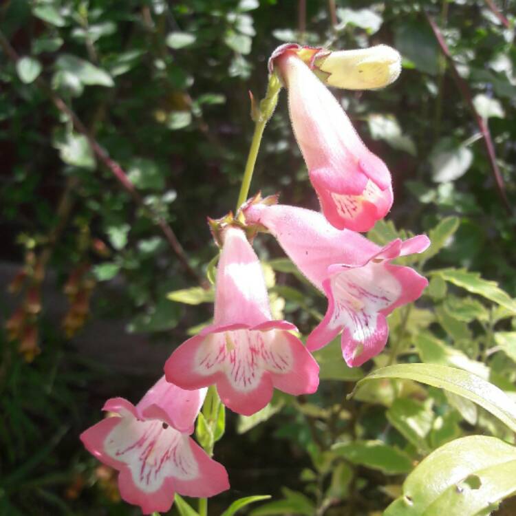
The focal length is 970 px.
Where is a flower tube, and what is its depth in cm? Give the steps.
Location: (243, 339)
Edge pixels: (228, 228), (254, 412)
Apparent size = sqrt((254 - 228)^2 + (412 - 228)^2) = 186 px
Real size ≈ 3.7 cm
Distance from the camera = focal length * real size / apparent size = 970 * 3.7 / 186 = 19.3 cm
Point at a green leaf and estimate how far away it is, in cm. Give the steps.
Location: (375, 456)
Edge pixels: (332, 446), (411, 465)
Apparent size = sqrt((411 - 332)^2 + (465 - 446)^2) = 81 px
Real size ≈ 2.1 cm
Distance from the camera = focal length * real size / apparent size = 970 * 2.1 / 81 = 25.1 cm
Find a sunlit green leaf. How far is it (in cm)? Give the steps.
Location: (84, 71)
Edge pixels: (58, 58), (113, 84)
Apparent size = sqrt((113 - 58)^2 + (84 - 58)^2) = 61 px
Real size ≈ 2.0 cm
Distance from the camera = focal length * real size / apparent size = 970 * 2.0 / 61 = 31.8 cm
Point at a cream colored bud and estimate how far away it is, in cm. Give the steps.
Location: (360, 67)
Edge pixels: (316, 69), (400, 65)
Apparent size = sqrt((400 - 316)^2 + (69 - 65)^2) = 84 px
Real size ≈ 1.7 cm
Distance from the camera = focal length * real size / apparent size = 970 * 1.7 / 84 = 19.6 cm
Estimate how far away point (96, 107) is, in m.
0.383
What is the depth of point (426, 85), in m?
0.345
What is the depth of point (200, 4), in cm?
31.7
